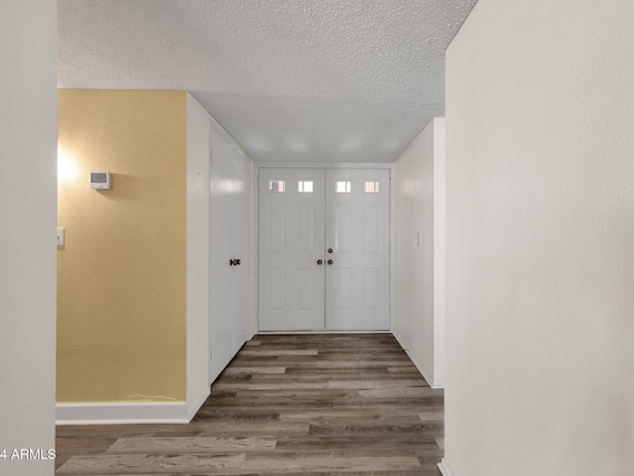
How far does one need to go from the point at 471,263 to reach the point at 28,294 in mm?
1648

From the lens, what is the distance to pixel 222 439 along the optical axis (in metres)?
2.19

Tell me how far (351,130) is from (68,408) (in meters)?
3.13

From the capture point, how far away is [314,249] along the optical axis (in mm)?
4623

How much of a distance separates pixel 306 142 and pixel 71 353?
2724 mm

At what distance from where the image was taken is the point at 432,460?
1909 millimetres

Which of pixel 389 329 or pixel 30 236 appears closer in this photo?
pixel 30 236

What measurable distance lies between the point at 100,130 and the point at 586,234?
2829 mm

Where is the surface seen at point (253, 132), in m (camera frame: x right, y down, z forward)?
(-0.61, -1.03, 3.30)

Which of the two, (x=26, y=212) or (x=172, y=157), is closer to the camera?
(x=26, y=212)

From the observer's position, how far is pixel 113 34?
176 cm

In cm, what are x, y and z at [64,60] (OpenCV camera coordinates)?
(-149, -104, 204)

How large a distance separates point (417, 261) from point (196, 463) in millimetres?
2500

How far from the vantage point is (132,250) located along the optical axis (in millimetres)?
2445

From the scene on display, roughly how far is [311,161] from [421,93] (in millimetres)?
2331

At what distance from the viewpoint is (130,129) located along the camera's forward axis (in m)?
2.44

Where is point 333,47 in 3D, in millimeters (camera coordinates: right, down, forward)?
(93, -1023, 1794)

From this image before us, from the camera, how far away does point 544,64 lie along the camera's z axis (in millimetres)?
972

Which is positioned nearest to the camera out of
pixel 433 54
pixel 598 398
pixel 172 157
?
pixel 598 398

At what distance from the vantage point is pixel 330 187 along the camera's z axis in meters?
4.61

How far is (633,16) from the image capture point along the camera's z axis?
0.68m

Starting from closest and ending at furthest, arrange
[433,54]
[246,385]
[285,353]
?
[433,54]
[246,385]
[285,353]

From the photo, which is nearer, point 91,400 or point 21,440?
point 21,440
